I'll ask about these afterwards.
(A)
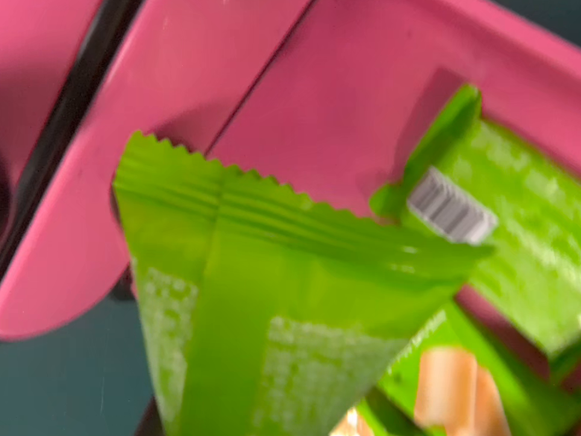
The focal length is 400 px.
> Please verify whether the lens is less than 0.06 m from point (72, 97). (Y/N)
N
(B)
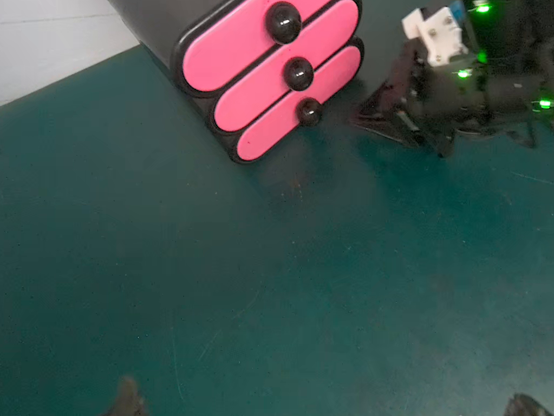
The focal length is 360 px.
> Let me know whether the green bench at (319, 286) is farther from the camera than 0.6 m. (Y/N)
N
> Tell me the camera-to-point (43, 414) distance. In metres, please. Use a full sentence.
The distance between the lens and point (43, 414) is 0.407 m.
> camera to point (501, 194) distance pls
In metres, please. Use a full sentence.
The estimated depth of point (501, 194) from the camera is 0.346 m.
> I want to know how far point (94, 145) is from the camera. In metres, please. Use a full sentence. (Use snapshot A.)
The distance between the lens and point (94, 145) is 0.093 m.
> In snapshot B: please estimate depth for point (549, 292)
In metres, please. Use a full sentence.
The distance from the camera to point (549, 292) is 0.304 m.
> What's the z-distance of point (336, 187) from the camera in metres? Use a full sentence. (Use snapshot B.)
Point (336, 187) has a depth from the camera of 0.400 m.
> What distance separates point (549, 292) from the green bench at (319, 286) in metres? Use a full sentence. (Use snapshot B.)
The Euclidean distance from point (549, 292) to the green bench at (319, 286) measures 0.217 m.
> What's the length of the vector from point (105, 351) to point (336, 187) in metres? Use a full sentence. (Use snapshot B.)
The distance separating point (105, 351) and point (336, 187) is roughly 0.293 m.
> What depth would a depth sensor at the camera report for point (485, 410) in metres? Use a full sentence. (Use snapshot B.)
From the lens, point (485, 410) is about 0.290 m away.
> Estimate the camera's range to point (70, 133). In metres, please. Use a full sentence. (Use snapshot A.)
From where the picture was taken, point (70, 133) is about 0.087 m away.
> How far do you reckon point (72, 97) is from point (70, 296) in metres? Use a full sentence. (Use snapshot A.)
Measured point to point, point (72, 97) and point (70, 296) are 0.086 m apart.
